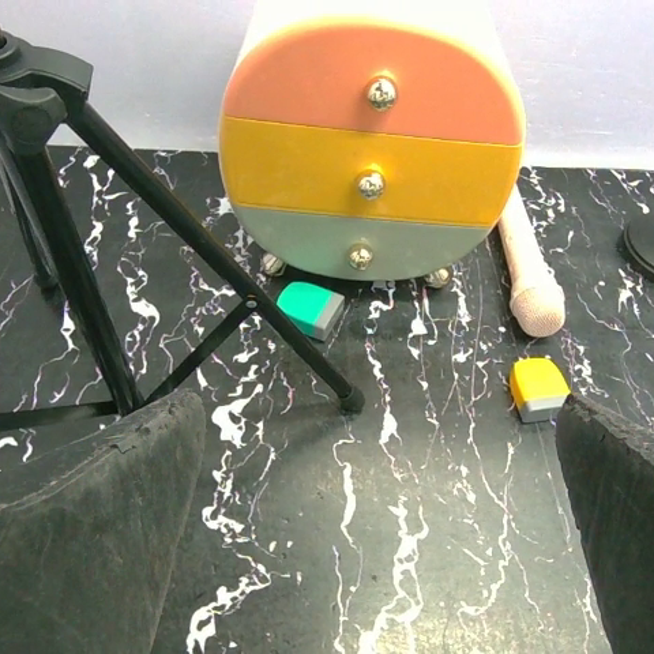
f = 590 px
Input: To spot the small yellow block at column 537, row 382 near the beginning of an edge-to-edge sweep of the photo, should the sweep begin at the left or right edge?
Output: Right.
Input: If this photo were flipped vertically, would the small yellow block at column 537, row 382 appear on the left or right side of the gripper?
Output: Right.
